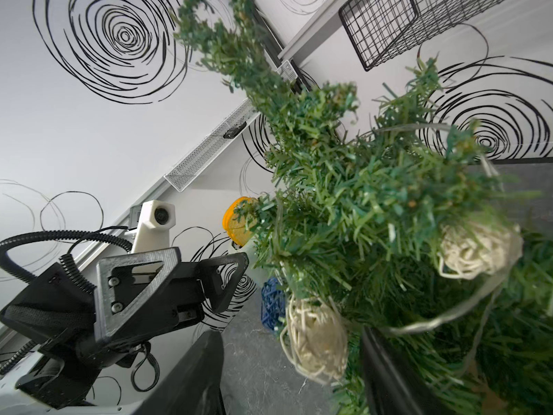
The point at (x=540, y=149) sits 16 inches from the camera.
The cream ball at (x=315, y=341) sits 4 inches from the camera.
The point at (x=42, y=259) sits 23 inches from the camera.
